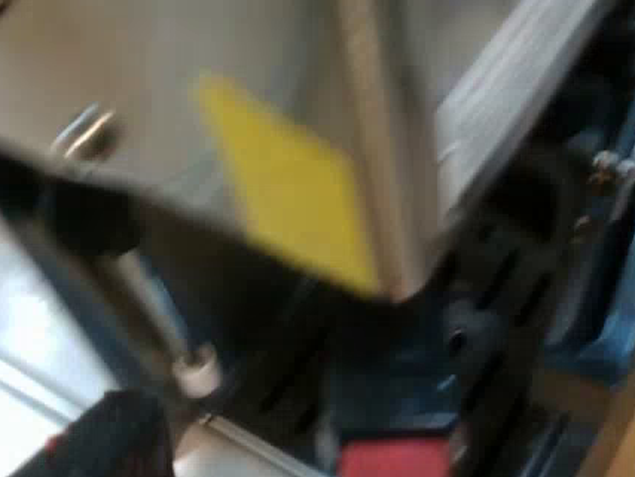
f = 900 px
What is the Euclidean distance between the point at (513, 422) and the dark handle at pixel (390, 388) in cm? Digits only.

17.3

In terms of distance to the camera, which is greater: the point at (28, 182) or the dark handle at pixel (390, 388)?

point at (28, 182)

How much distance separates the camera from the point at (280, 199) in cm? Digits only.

14.6

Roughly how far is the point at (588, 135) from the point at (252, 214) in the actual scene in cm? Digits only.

9.5

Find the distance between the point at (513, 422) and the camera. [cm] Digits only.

31.3

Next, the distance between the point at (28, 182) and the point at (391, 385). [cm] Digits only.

11.5

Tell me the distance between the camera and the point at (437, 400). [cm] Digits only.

15.0

